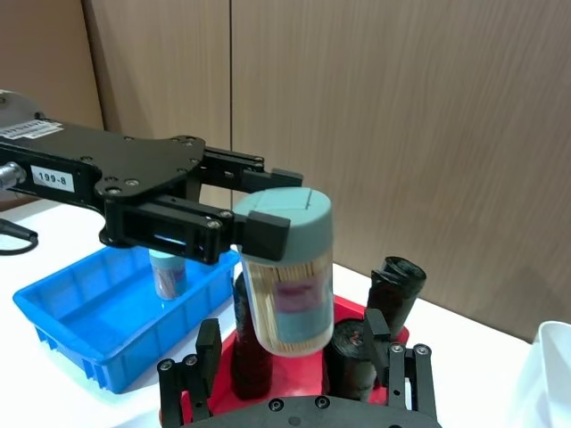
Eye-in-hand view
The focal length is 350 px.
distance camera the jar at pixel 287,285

I'd estimate 0.166 metres.

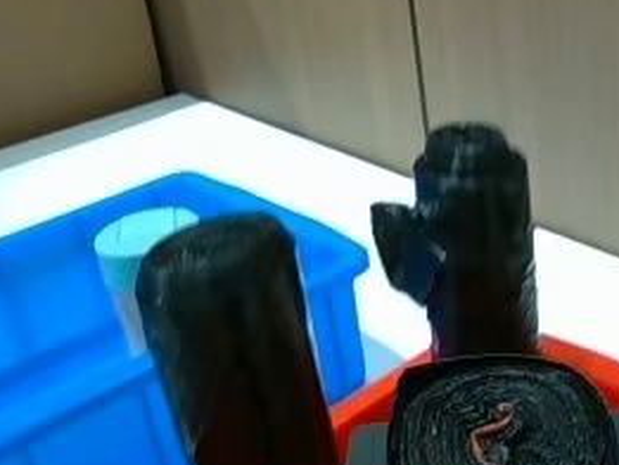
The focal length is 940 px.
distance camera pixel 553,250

I'd estimate 0.568 metres.

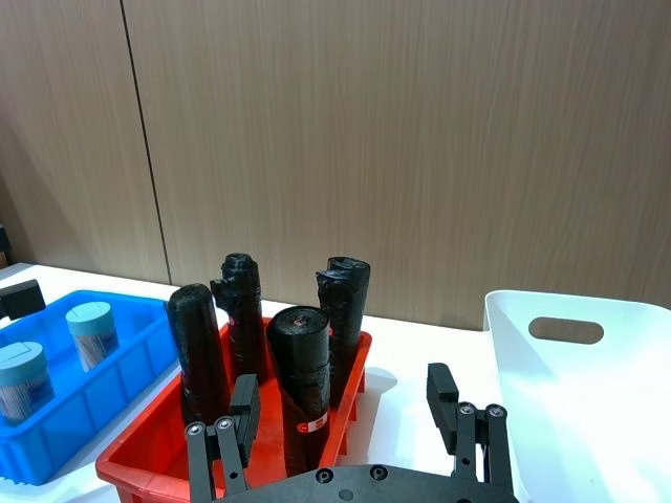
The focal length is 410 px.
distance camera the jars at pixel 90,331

I'd estimate 0.491 metres.

